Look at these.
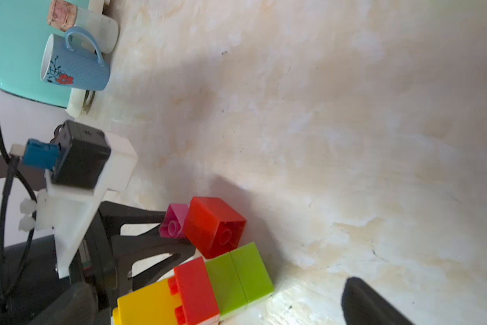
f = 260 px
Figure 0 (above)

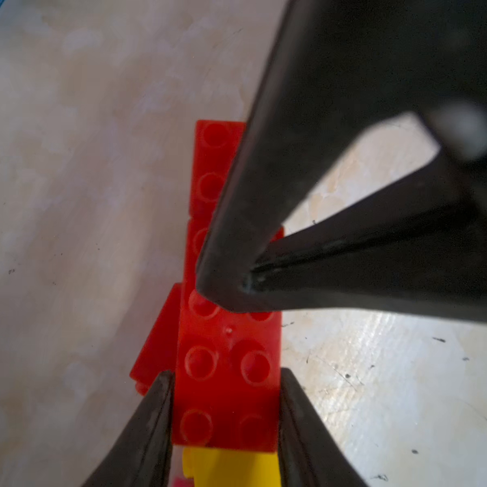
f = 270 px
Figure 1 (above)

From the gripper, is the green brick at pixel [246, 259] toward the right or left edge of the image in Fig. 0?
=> right
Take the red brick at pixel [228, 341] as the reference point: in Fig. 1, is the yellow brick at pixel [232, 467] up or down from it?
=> down
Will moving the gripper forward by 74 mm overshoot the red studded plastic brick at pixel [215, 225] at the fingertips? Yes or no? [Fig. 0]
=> no
